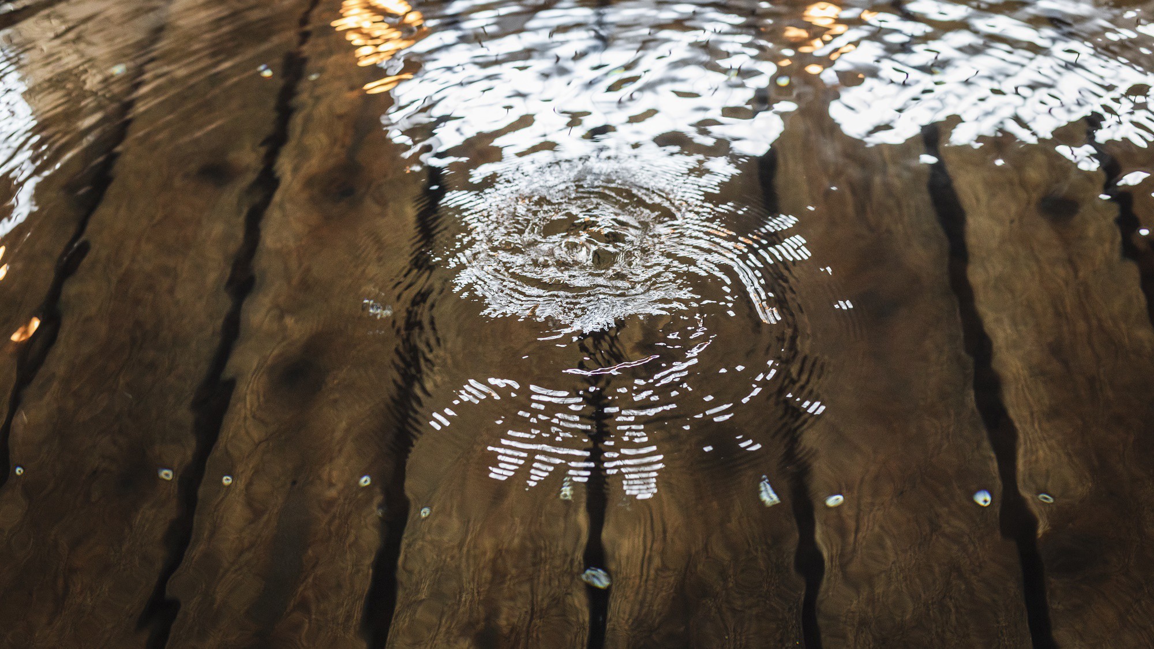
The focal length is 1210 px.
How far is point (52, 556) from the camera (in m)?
0.863
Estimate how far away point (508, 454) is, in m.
0.908
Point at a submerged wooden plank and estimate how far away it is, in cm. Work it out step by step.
Location: (890, 404)
Edges: (820, 90), (936, 644)
Size in the image = sqrt((936 - 820)^2 + (644 - 90)^2) = 566 px
Real size ≈ 43.0 cm
Distance from the camera = focal length * real size / size in the image = 1210 * 43.0 / 566 = 91.9 cm
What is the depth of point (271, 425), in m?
0.934
